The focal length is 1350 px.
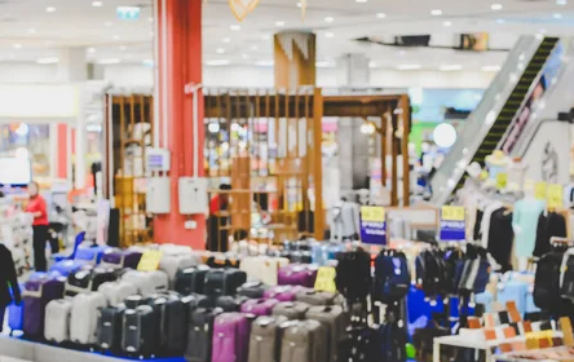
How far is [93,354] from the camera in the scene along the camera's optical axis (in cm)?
1168

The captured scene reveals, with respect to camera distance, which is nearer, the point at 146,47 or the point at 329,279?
the point at 329,279

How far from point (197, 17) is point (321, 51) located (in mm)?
13085

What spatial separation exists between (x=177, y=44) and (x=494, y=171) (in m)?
5.55

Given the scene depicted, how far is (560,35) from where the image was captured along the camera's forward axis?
2659cm

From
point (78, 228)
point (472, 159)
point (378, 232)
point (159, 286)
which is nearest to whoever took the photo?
point (378, 232)

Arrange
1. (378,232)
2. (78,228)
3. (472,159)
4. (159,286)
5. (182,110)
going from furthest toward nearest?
1. (472,159)
2. (78,228)
3. (182,110)
4. (159,286)
5. (378,232)

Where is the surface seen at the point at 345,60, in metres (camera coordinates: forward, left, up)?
(30.94, -1.35, 2.77)

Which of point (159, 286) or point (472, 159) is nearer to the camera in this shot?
point (159, 286)

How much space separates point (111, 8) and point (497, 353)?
1311 cm

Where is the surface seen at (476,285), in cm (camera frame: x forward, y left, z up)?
(1001, -140, -77)

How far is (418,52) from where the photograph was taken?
1206 inches

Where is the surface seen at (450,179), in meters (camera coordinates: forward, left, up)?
(27.63, -3.35, 0.04)

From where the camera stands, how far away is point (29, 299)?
12.6 m

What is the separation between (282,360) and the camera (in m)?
9.60

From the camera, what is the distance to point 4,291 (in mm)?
11713

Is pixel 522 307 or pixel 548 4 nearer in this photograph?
pixel 522 307

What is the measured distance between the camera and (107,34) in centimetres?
2478

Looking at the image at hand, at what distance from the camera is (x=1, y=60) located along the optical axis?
31525mm

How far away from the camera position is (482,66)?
35.8m

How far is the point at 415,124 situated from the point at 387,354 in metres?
29.9

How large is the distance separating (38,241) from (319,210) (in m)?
4.12

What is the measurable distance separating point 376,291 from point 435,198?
17893 millimetres
